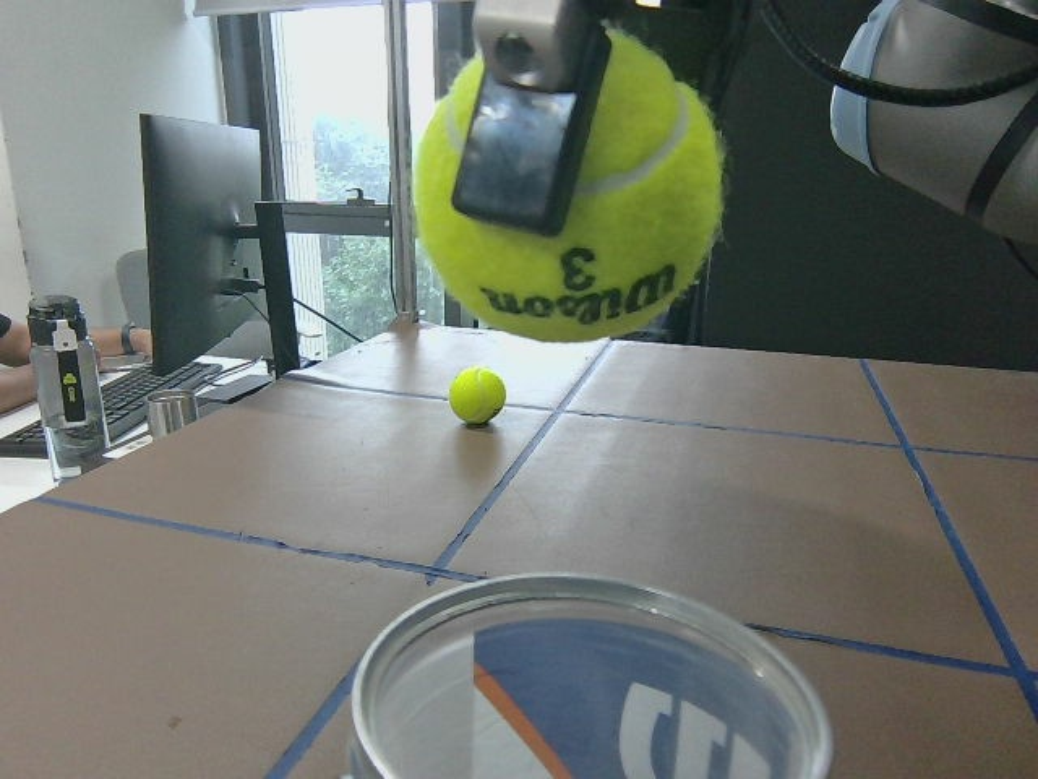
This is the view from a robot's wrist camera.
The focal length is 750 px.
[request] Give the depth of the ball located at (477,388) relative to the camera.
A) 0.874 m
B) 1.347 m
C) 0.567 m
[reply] A)
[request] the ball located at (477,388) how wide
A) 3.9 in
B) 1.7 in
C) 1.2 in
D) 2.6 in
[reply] D)
